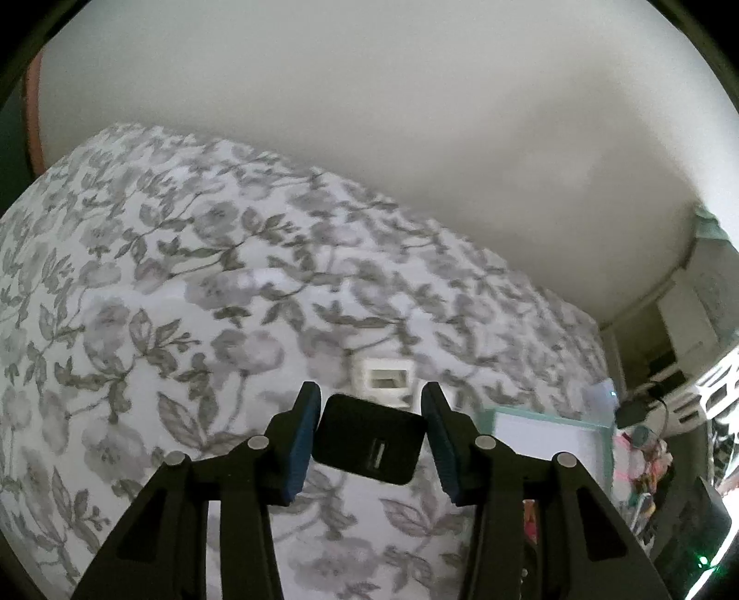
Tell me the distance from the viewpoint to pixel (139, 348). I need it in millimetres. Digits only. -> 196
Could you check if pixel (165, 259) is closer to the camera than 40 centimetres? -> yes
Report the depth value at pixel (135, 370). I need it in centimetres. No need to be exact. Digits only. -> 19
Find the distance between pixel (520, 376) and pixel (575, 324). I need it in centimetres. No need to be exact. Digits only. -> 27
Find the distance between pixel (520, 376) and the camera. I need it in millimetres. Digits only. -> 337
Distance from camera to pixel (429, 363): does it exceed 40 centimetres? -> no
